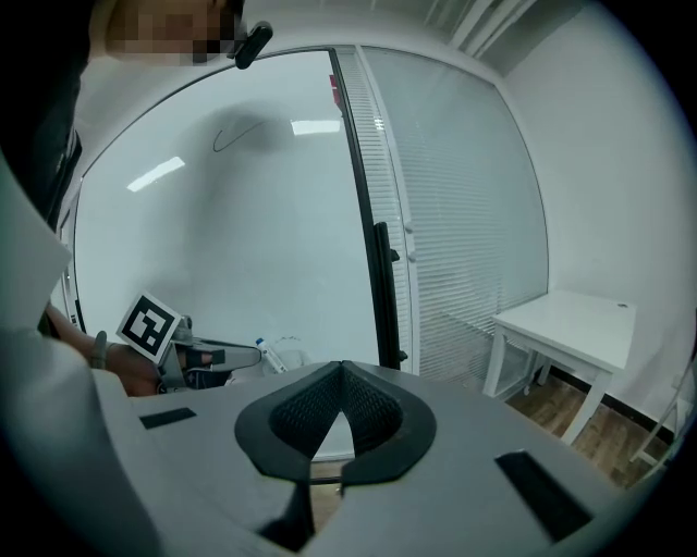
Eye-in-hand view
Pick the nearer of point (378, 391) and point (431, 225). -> Point (378, 391)
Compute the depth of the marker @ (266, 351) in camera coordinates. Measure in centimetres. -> About 27.4cm
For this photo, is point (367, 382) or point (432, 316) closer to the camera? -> Point (367, 382)
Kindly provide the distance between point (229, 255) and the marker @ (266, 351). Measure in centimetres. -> About 19.1cm
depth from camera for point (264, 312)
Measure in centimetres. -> About 27.6cm
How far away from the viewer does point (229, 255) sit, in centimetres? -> About 25.9cm
